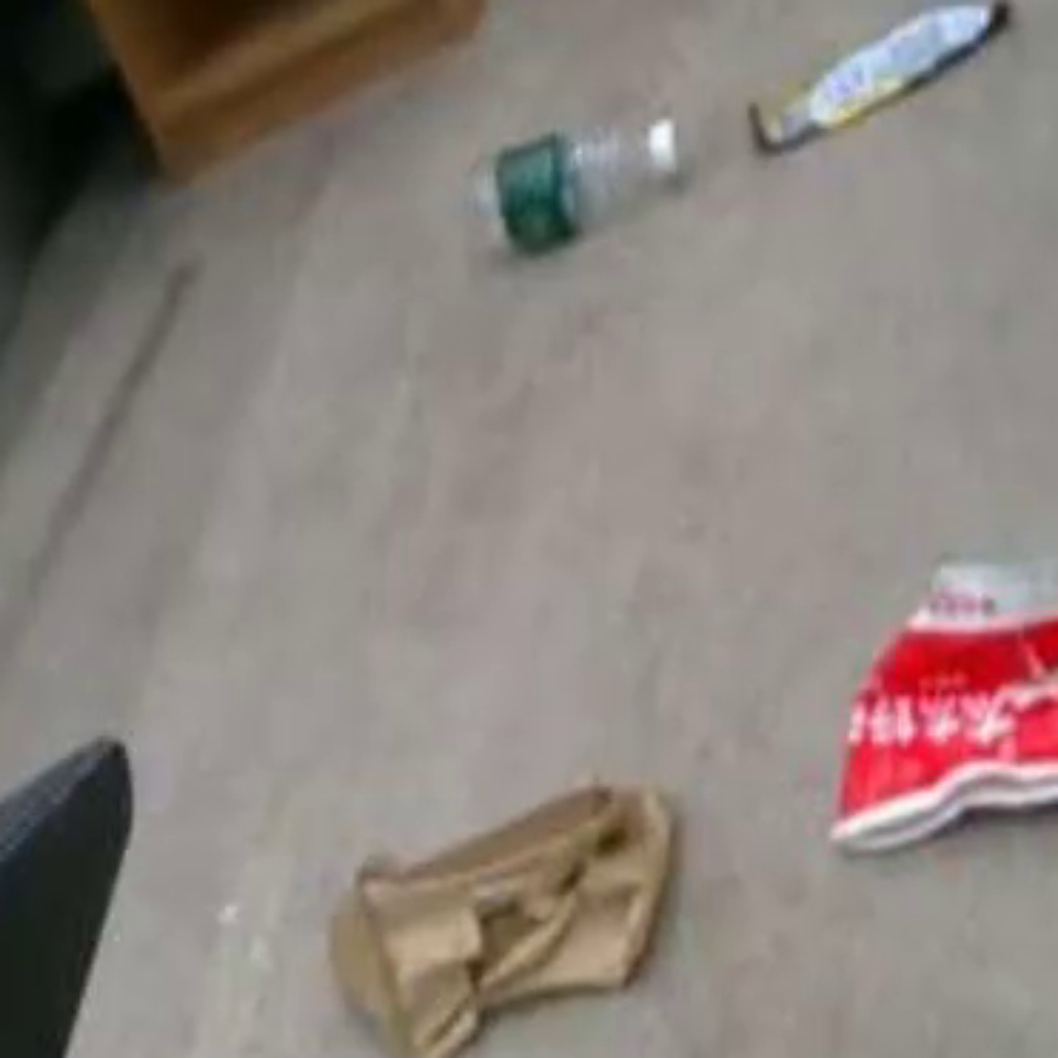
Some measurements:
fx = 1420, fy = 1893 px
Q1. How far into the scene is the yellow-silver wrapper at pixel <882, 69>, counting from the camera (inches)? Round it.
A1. That's 42 inches.

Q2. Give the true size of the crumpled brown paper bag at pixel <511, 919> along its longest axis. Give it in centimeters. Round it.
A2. Roughly 17 centimeters at its longest.

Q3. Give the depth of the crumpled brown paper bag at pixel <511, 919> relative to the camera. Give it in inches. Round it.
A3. Its depth is about 26 inches.

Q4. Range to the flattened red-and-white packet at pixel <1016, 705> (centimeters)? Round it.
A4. 62 centimeters.

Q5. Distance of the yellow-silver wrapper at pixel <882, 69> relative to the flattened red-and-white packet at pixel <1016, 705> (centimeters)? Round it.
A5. I get 56 centimeters.

